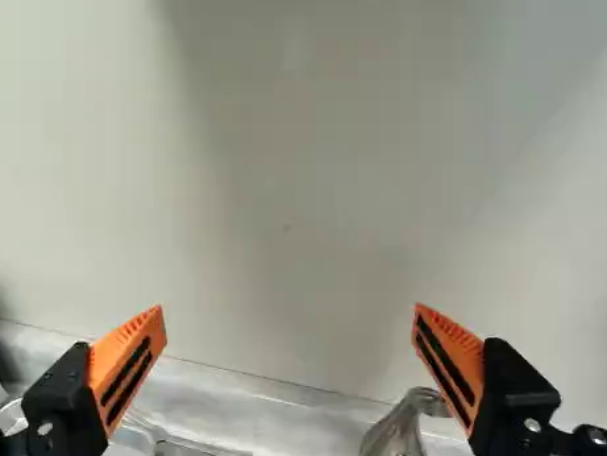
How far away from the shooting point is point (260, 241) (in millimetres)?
283

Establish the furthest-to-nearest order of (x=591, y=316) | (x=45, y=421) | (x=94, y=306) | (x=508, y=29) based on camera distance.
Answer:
(x=94, y=306)
(x=591, y=316)
(x=508, y=29)
(x=45, y=421)

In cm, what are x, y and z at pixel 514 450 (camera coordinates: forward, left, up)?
(9.7, -6.5, -6.9)

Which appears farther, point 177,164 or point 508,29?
point 177,164

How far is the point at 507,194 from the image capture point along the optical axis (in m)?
0.23

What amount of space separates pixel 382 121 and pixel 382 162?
0.092 ft

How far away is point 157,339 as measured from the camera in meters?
0.17

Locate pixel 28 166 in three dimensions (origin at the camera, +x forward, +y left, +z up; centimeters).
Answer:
(29.5, 27.2, 6.1)

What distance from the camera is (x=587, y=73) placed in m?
0.19

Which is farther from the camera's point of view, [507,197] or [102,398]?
[507,197]

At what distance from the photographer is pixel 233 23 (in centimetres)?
21.0

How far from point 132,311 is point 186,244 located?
13.8 cm

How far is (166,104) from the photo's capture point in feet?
0.80

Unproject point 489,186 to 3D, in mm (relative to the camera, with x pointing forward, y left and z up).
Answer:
(226, -128, 28)

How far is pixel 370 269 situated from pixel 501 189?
0.364 feet

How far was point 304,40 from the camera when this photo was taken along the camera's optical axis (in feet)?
0.68

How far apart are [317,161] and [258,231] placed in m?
0.08

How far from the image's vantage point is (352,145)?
0.757 feet

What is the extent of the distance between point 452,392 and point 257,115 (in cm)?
20.7

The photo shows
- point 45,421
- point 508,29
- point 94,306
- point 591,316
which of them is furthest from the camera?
point 94,306

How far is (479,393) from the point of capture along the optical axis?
0.12 metres

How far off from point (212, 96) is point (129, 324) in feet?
0.55

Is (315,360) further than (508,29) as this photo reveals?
Yes
